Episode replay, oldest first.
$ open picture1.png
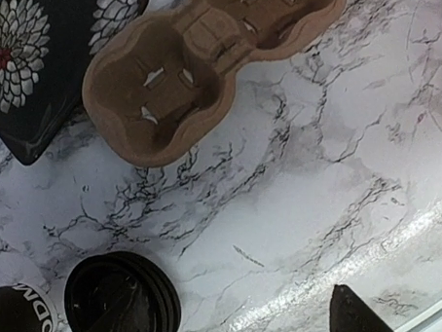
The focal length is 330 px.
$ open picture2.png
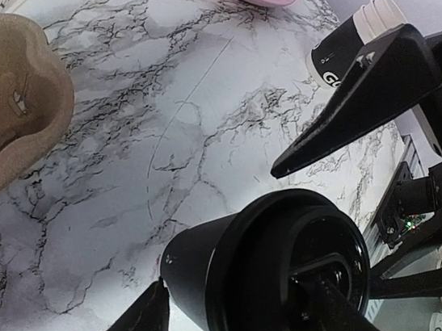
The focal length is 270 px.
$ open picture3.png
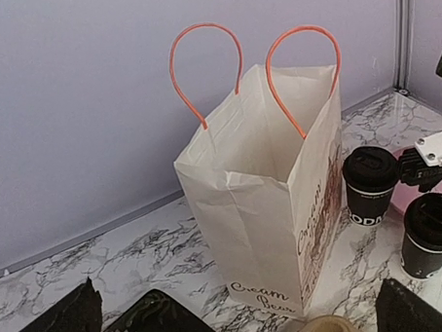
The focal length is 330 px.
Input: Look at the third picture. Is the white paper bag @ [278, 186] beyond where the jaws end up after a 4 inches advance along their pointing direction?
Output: Yes.
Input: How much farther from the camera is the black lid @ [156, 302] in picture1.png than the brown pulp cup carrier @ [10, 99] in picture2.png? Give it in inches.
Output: 3.1 inches.
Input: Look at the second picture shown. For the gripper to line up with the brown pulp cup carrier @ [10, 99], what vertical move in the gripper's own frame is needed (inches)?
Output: Up by 2.4 inches.
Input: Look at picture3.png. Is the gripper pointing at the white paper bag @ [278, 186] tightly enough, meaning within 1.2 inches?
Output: No.
